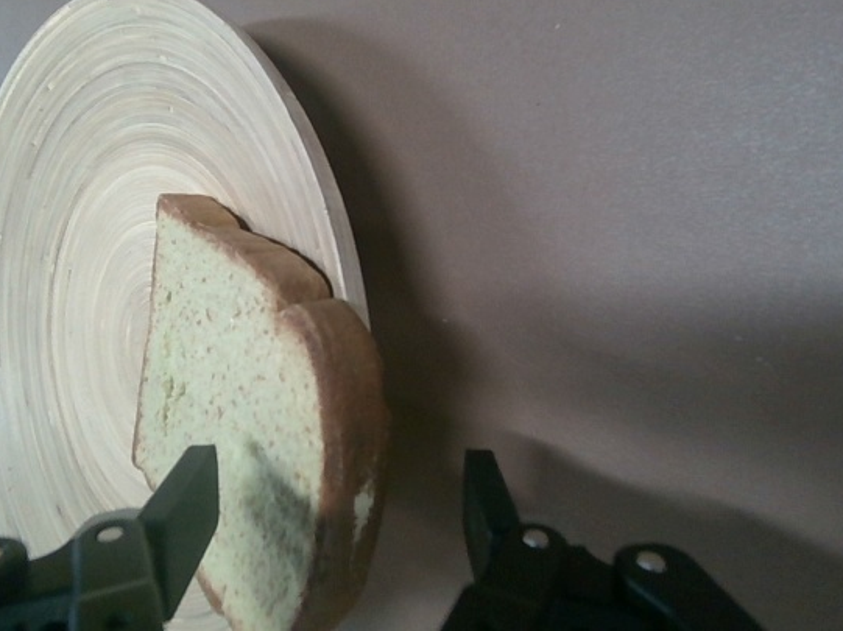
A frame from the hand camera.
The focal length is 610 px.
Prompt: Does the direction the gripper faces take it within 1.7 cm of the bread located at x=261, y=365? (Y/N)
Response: N

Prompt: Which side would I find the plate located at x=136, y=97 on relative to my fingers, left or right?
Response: left

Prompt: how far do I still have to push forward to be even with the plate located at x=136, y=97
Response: about 4.3 in

